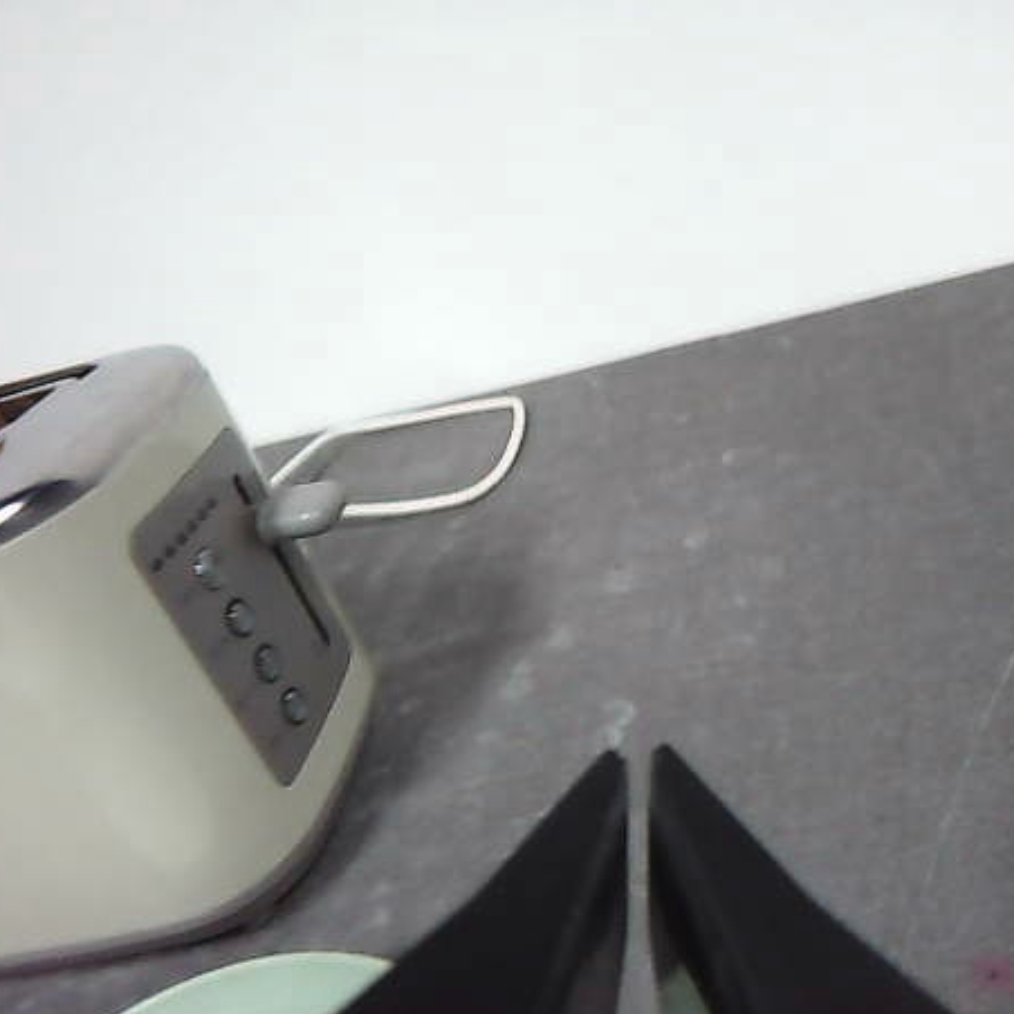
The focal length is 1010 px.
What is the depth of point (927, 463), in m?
0.512
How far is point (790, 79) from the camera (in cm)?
64.1
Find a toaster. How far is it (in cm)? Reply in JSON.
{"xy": [137, 683], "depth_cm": 31.5}
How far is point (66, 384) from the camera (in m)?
0.374
